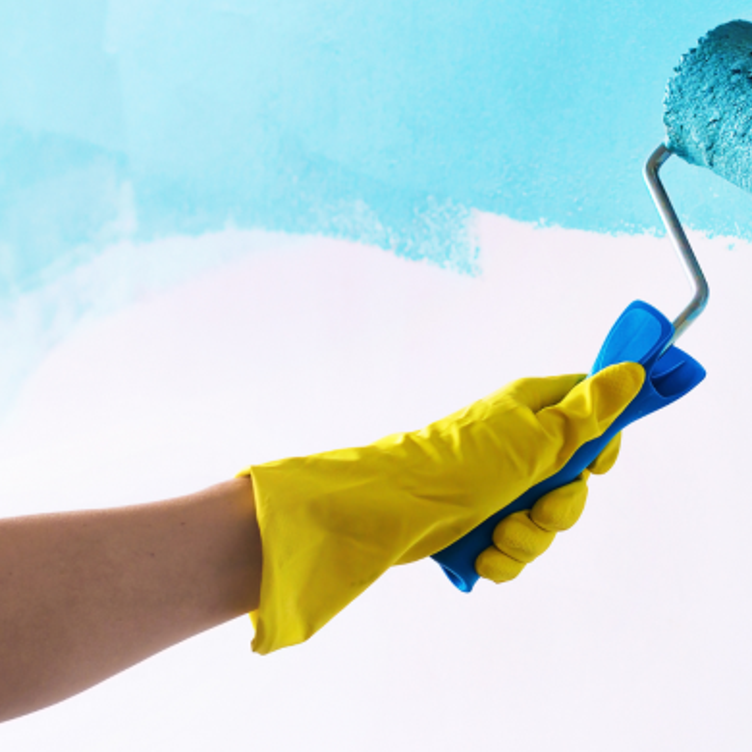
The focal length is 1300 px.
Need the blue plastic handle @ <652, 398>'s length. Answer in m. That's around 0.154 meters.
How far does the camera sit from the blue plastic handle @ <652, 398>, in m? 0.595 meters, roughly.
